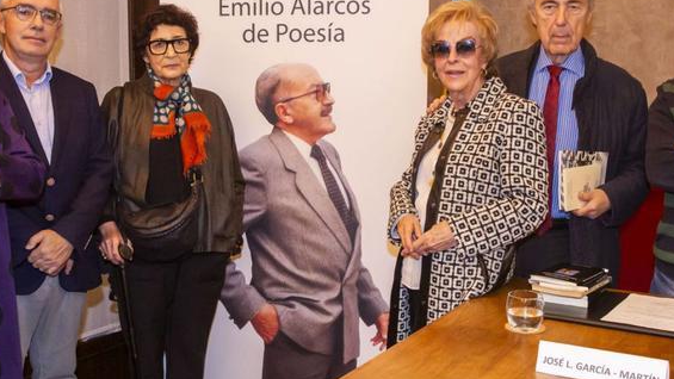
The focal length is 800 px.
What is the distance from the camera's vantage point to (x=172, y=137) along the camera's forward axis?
2.92 m

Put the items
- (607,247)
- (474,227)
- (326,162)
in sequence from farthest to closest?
(326,162) → (607,247) → (474,227)

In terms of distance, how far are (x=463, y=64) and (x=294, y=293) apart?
1.27 metres

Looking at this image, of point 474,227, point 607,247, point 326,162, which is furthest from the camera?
point 326,162

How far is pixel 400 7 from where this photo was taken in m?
3.17

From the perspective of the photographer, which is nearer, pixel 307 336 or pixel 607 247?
pixel 607 247

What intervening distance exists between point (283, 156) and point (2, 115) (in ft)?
3.84

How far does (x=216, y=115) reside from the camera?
3.06 m

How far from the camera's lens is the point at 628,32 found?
3.76m

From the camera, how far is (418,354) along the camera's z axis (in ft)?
5.66

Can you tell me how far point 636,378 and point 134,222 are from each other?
1.84m

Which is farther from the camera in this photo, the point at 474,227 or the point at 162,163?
the point at 162,163

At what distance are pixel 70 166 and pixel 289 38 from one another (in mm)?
1036

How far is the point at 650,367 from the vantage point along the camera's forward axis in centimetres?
152

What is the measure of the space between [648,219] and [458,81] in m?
1.47

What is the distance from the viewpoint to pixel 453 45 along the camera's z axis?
244 cm

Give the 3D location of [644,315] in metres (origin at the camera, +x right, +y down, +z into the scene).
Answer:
(0.76, 0.31, 2.00)

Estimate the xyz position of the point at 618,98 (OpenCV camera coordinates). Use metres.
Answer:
(0.93, -0.30, 2.69)

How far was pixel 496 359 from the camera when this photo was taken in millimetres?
1693

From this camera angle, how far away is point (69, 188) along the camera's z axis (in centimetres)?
270

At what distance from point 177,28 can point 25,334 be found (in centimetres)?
121

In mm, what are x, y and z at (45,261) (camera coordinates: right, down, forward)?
(-938, 232, 2563)
